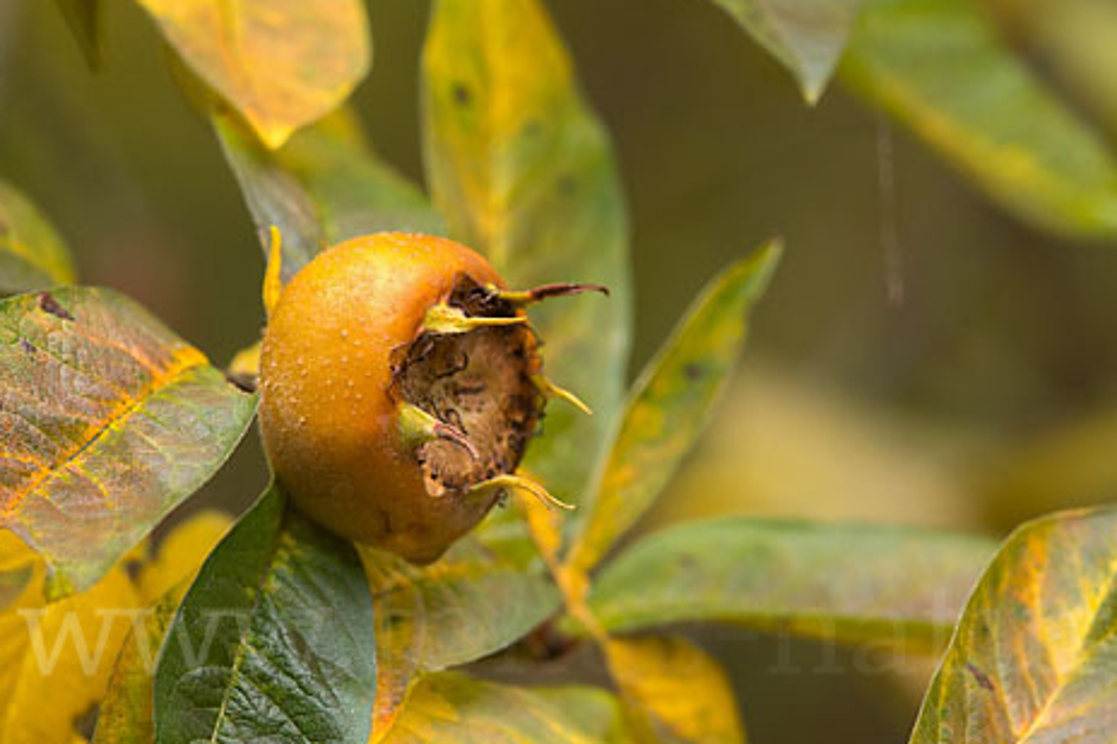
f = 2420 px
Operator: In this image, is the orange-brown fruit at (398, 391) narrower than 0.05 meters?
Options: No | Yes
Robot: Yes
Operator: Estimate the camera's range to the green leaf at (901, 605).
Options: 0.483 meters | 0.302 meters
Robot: 0.302 meters
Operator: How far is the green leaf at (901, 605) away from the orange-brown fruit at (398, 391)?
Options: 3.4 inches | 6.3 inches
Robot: 3.4 inches
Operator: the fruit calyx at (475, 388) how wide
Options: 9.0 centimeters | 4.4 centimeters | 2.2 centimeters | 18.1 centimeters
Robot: 2.2 centimeters
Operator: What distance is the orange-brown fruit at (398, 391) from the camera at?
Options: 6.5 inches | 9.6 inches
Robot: 9.6 inches
